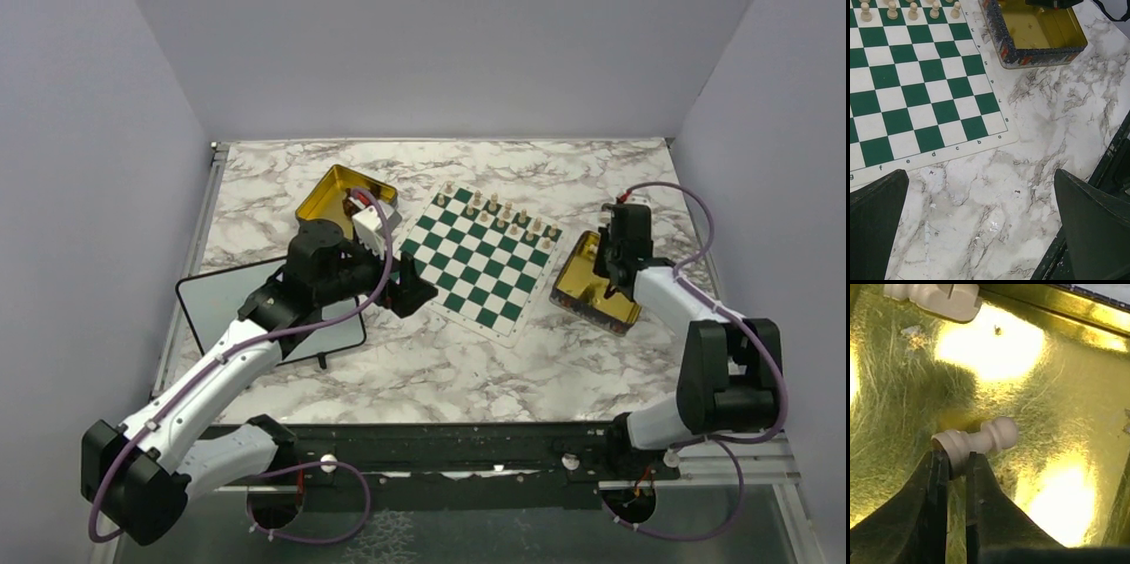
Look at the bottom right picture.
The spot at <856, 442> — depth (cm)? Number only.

20.1

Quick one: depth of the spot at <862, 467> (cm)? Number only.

20.2

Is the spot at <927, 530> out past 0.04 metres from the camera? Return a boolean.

True

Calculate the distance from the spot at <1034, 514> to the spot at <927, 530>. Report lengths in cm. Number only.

12.9

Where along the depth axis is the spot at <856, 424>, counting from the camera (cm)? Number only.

20.0

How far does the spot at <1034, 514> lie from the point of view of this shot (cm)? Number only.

21.1

